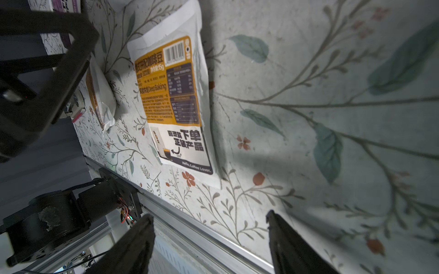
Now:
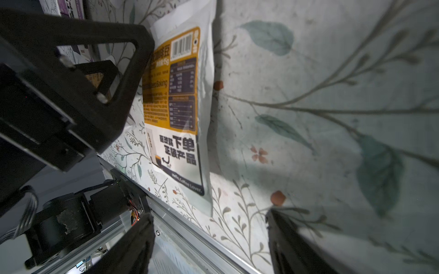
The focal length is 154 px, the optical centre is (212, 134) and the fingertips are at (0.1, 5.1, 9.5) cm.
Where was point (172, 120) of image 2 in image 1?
[177, 117]
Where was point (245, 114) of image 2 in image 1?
[233, 109]
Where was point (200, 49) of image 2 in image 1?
[193, 55]
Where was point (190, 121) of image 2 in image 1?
[194, 116]
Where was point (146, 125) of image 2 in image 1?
[151, 124]
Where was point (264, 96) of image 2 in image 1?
[248, 95]
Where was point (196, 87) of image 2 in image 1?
[195, 87]
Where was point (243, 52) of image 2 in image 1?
[231, 59]
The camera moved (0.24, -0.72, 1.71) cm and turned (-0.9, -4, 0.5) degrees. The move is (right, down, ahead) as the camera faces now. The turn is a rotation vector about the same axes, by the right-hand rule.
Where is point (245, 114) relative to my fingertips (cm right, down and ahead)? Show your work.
Same point in image 1: (233, 109)
Lens distortion: small
With the camera's turn undone = (233, 109) rotated by (0.9, 4, -0.5) degrees = (244, 106)
Parallax in y = 106 - 114 = -8 px, too small to triangulate
Estimated depth: about 8.8 cm
Right of the camera = (x - centre x) * depth / focal length = (245 - 212) * 8.8 / 154 = 1.9 cm
Down from the camera = (y - centre y) * depth / focal length = (114 - 134) * 8.8 / 154 = -1.1 cm
Offset = (right, down, depth) - fingertips = (1.9, -1.1, 8.8) - (0.1, 5.1, 9.5) = (1.8, -6.2, -0.7) cm
If I closed now, would that point be between the fingertips? no
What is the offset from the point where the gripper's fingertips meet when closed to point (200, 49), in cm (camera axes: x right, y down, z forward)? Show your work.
Same point in image 1: (193, 55)
Lens distortion: small
With the camera's turn undone = (193, 55) rotated by (0.9, 4, -0.5) degrees = (203, 53)
Parallax in y = 53 - 49 = 4 px, too small to triangulate
Estimated depth: about 8.5 cm
Right of the camera: about -0.7 cm
Down from the camera: about -4.4 cm
Offset = (right, down, depth) - fingertips = (-0.7, -4.4, 8.5) - (0.1, 5.1, 9.5) = (-0.8, -9.5, -1.0) cm
If I closed now, would that point be between the fingertips? no
